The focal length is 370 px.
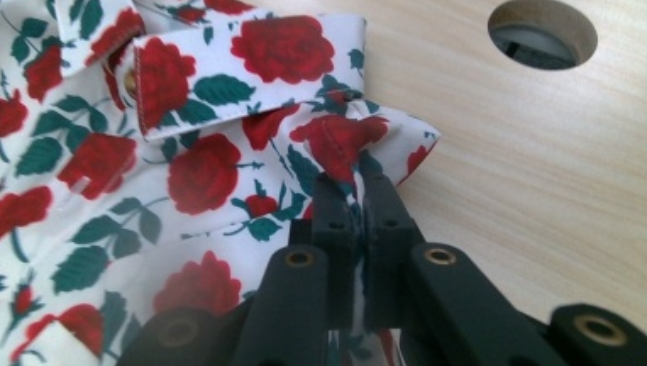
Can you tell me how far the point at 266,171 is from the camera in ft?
0.48

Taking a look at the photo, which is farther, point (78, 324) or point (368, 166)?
point (78, 324)

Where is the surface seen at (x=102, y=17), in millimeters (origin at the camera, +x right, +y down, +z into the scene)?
(-96, -72, 155)

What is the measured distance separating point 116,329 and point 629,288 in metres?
0.18

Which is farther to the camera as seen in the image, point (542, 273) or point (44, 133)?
point (44, 133)

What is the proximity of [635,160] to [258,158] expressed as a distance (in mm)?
152

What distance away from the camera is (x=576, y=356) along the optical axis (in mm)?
53

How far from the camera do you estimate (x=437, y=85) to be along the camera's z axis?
17.0 cm

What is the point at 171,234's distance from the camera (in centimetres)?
14.2

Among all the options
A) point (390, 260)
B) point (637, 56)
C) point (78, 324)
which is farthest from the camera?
point (637, 56)

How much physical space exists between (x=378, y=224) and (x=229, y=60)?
0.327 ft

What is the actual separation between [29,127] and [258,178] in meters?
0.11

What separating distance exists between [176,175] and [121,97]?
0.05 m

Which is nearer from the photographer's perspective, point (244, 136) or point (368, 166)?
point (368, 166)

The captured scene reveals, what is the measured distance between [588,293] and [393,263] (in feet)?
0.31

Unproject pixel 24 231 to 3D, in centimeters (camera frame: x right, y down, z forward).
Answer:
(-11.7, 1.9, 14.1)

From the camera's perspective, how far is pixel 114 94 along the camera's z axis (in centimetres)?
16.3

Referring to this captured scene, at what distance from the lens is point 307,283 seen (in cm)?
6.2

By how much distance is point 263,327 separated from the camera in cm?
5.2

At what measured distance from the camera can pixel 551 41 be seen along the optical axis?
179mm

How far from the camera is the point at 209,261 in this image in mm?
115

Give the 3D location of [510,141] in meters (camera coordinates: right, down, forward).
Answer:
(0.079, -0.017, 0.156)

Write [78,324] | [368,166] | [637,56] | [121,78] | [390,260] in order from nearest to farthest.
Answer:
1. [390,260]
2. [368,166]
3. [78,324]
4. [121,78]
5. [637,56]
